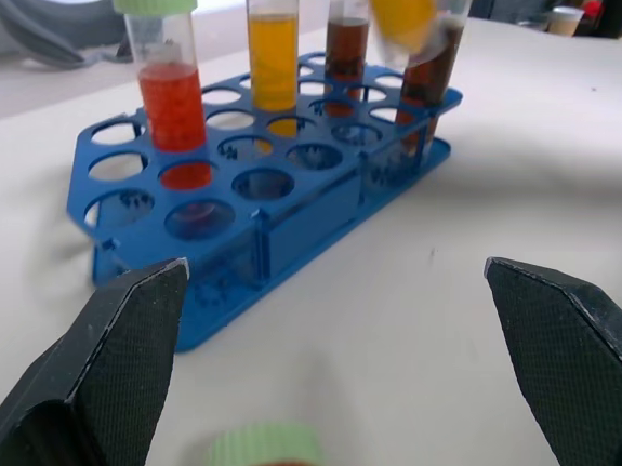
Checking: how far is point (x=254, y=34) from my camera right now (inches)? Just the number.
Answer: 9.2
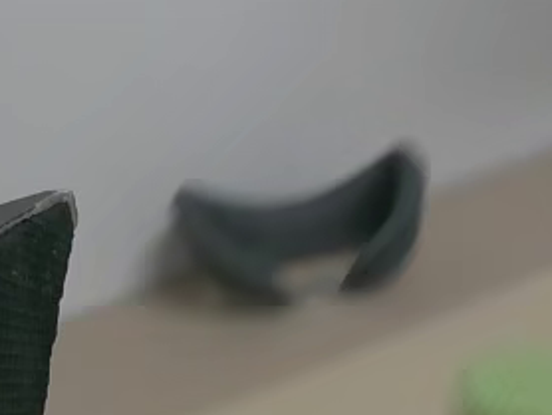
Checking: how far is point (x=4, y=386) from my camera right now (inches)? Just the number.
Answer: 3.0
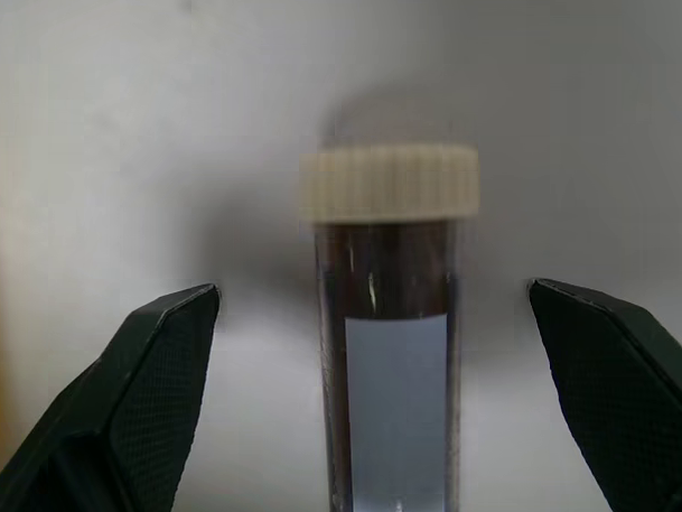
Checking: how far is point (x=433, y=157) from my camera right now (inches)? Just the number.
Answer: 3.0
